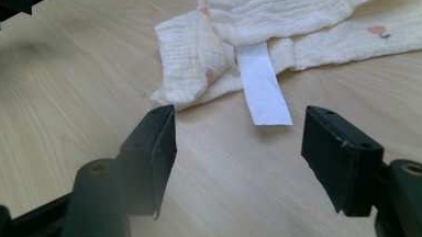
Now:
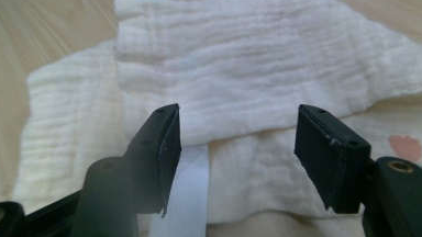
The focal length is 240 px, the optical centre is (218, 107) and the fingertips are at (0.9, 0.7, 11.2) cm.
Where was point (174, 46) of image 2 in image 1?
[236, 1]
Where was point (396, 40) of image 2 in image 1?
out of view
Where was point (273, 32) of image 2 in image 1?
out of view
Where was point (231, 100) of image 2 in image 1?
[274, 22]
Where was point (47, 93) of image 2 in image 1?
[167, 34]
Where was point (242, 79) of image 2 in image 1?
[277, 13]
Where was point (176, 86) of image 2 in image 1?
[241, 20]
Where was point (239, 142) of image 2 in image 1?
[283, 41]
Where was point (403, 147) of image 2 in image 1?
[376, 30]
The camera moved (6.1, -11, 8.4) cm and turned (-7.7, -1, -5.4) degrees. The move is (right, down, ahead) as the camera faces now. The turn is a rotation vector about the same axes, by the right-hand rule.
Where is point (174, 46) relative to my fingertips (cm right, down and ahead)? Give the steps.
Same point in image 1: (236, 1)
Lens distortion: small
Without the rotation = (236, 1) rotated by (7.7, 1, 5.4) degrees = (254, -38)
Shift in y = -38 - 46 = -84 px
Pixels from centre = -38 - 107 = -145 px
Depth = (focal length * move down - pixels from centre * move ahead) / shift = (240 * (-11) - (-145) * 8.4) / (-84) = (-2640 - (-1218)) / (-84) = -1422 / (-84) = 16.9 cm
Right of the camera = (x - centre x) * depth / focal length = (174 - 218) * 16.9 / 240 = -3.1 cm
Down from the camera = (y - centre y) * depth / focal length = (46 - 107) * 16.9 / 240 = -4.3 cm
From the fingertips = (right, down, depth) - fingertips = (-3.1, -4.3, 16.9) - (0.9, 0.7, 11.2) = (-4.0, -5.0, 5.7) cm
Between the fingers? no
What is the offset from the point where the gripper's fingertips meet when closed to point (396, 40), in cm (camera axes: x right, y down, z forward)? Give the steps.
Same point in image 1: out of view, so can't triangulate
Depth by eye ~ 15.3 cm
Right of the camera ~ 11.5 cm
Down from the camera ~ -4.3 cm
From the fingertips = (right, down, depth) - fingertips = (11.5, -4.3, 15.3) - (0.9, 0.7, 11.2) = (10.6, -5.0, 4.1) cm
Between the fingers? no
